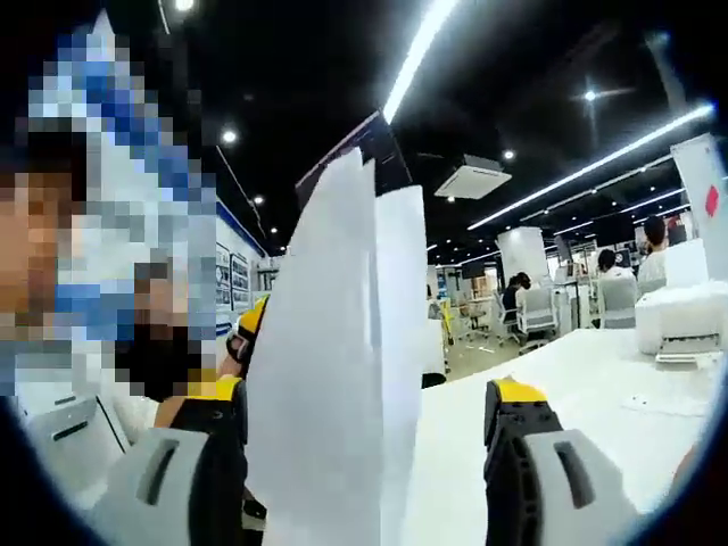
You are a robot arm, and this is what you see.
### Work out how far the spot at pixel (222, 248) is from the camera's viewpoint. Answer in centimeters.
288 centimeters

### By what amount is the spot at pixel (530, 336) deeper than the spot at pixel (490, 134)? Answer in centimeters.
38 centimeters

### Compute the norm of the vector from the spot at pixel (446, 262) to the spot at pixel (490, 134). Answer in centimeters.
327 centimeters

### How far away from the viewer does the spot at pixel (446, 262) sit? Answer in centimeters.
526 centimeters

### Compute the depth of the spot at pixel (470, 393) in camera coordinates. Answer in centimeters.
49 centimeters

